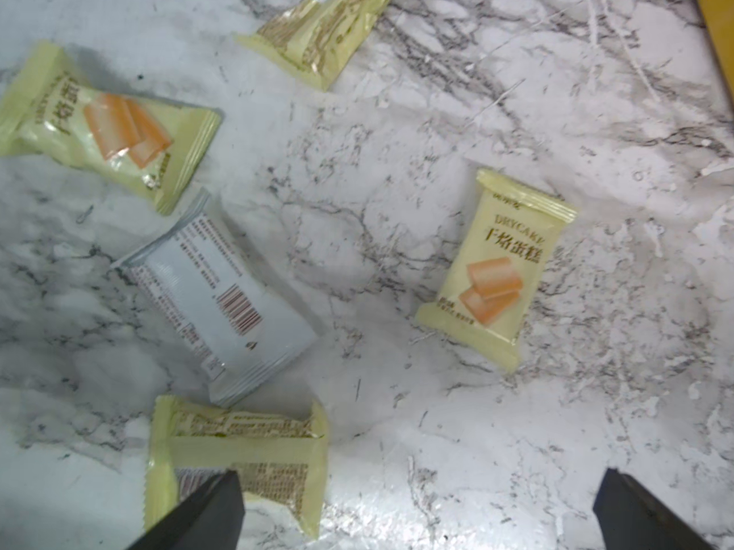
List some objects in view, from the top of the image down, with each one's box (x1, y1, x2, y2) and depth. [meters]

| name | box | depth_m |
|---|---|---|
| yellow snack packet | [416, 169, 577, 372] | 0.183 |
| white snack packet | [113, 190, 318, 407] | 0.173 |
| yellow snack packet | [145, 395, 329, 539] | 0.158 |

